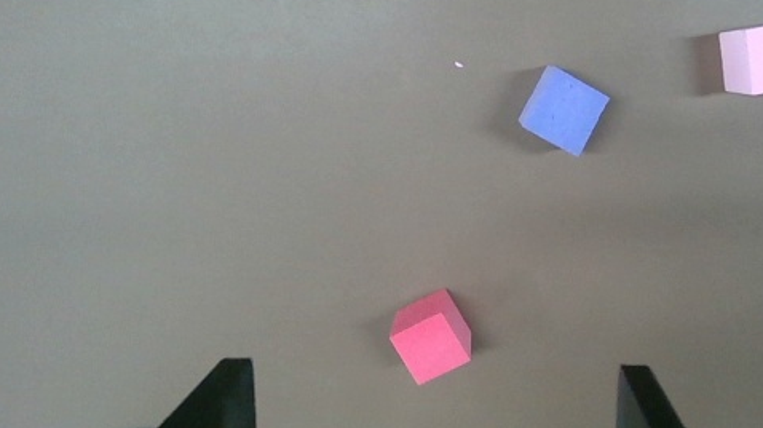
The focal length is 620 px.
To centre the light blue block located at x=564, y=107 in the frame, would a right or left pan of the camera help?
right
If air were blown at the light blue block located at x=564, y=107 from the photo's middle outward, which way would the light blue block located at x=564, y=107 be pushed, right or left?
right
